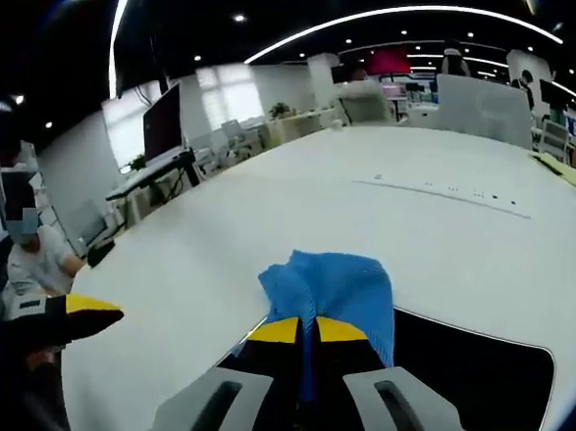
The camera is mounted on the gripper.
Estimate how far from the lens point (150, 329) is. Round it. 15 centimetres
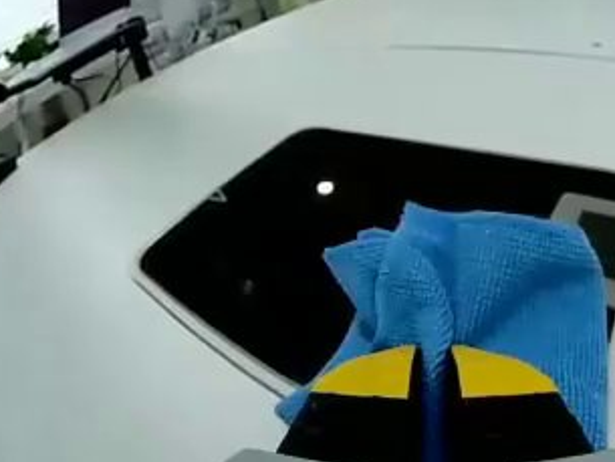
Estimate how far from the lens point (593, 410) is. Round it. 9 centimetres
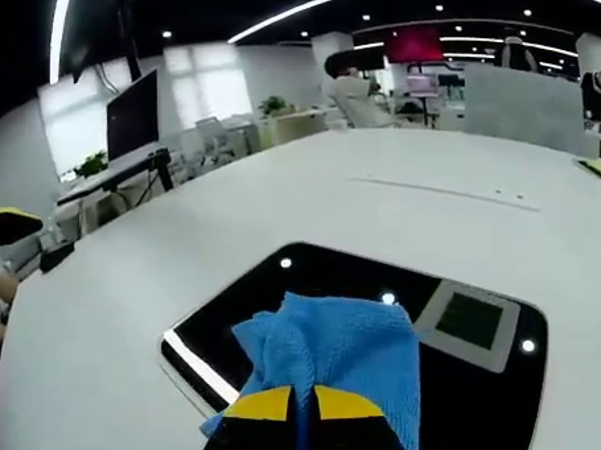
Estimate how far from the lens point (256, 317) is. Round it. 14 centimetres
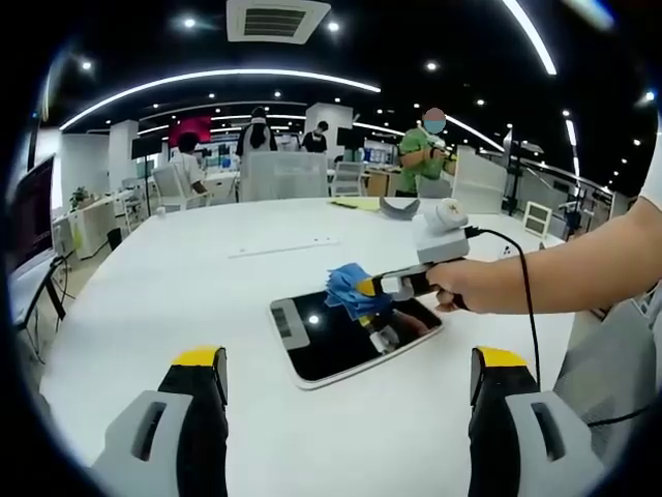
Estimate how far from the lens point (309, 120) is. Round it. 524 centimetres
